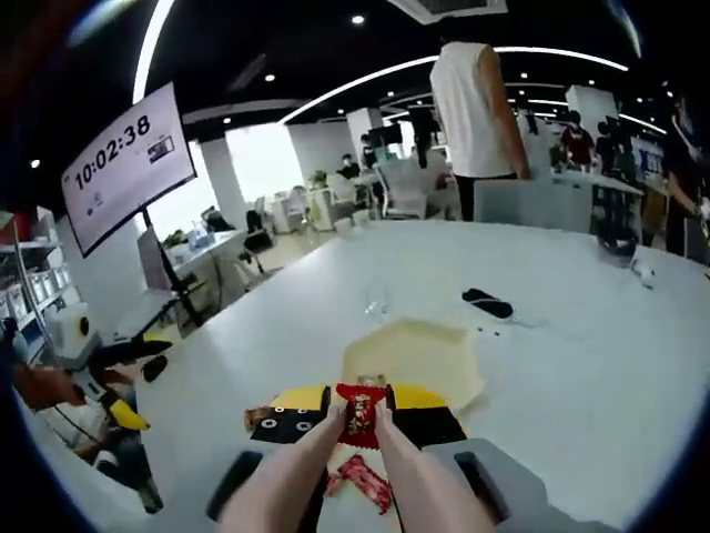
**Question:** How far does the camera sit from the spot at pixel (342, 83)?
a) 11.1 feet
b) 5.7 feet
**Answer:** a

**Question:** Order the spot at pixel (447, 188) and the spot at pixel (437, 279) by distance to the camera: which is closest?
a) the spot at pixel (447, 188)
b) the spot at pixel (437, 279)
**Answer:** b

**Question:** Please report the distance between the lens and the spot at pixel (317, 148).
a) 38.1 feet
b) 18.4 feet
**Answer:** b

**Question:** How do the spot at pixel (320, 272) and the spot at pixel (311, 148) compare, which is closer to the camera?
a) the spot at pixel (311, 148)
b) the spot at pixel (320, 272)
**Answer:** b

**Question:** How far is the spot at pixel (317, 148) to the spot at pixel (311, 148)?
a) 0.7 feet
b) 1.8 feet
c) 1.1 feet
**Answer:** a

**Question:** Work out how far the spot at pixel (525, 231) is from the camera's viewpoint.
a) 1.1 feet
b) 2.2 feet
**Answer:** b

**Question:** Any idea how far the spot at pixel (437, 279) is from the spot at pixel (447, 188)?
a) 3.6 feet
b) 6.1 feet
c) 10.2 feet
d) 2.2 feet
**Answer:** b

